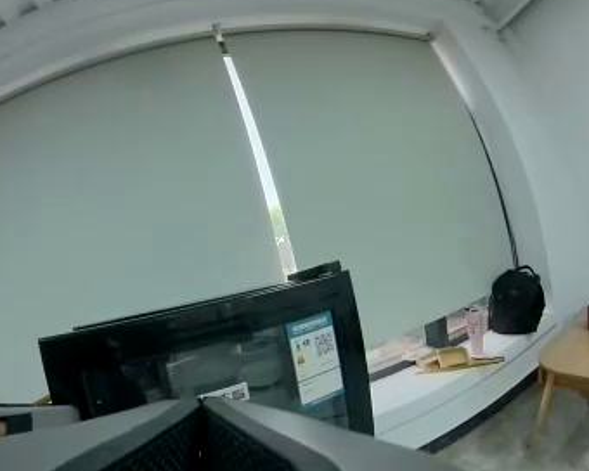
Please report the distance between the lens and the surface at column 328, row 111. roughly 147.8 centimetres
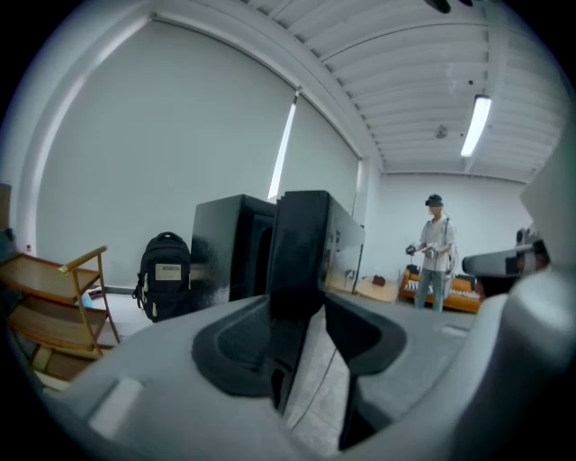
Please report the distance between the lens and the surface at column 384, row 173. roughly 283.5 centimetres
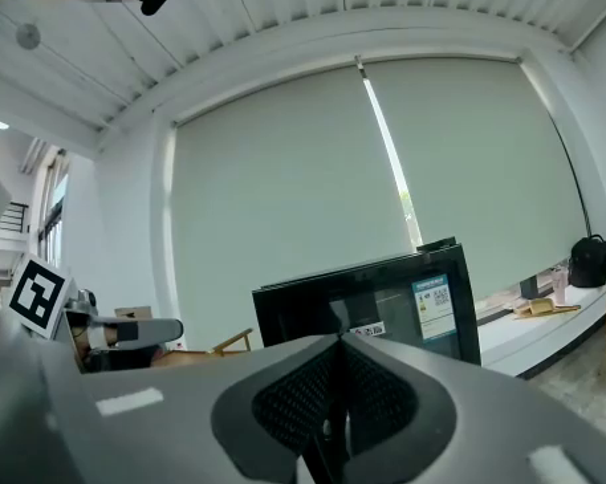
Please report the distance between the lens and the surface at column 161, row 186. roughly 151.2 centimetres
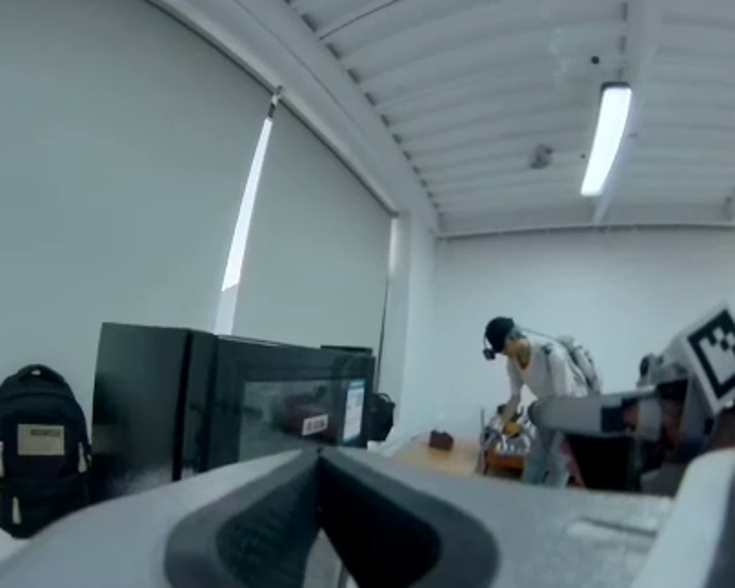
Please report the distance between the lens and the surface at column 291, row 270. roughly 154.0 centimetres
